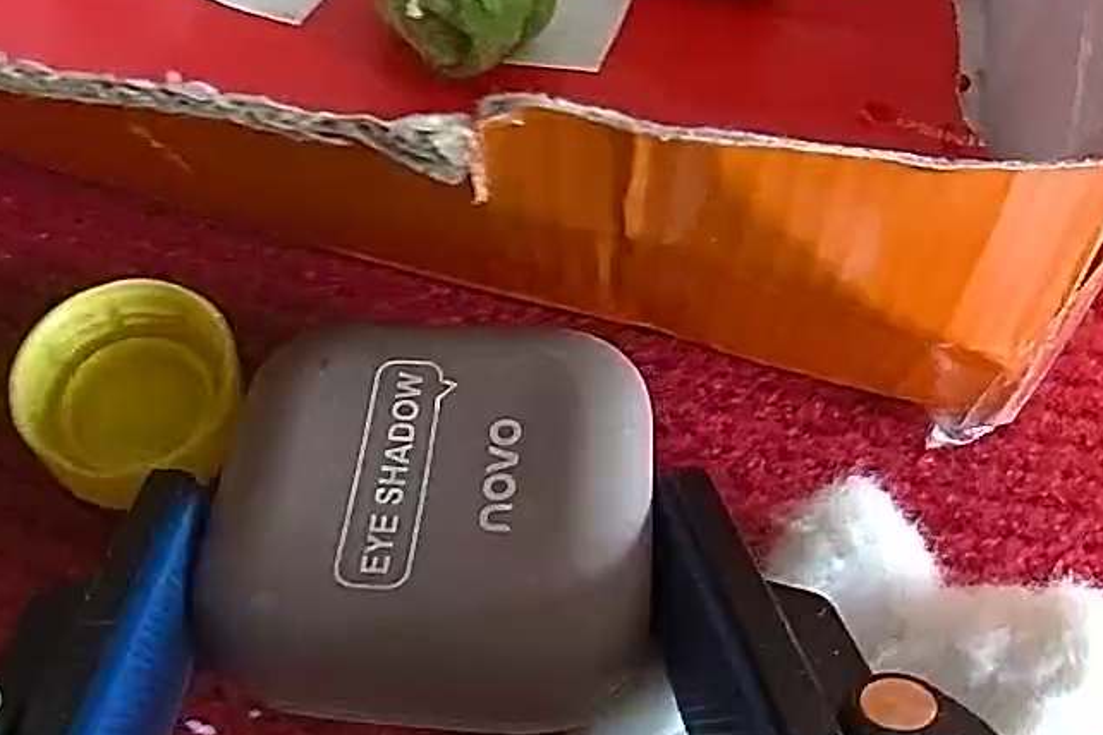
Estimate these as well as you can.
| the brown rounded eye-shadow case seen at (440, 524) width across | 4.7 centimeters |
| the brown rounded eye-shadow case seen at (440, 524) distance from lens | 10.5 centimeters |
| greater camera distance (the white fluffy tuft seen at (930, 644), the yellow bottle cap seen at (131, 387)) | the yellow bottle cap |
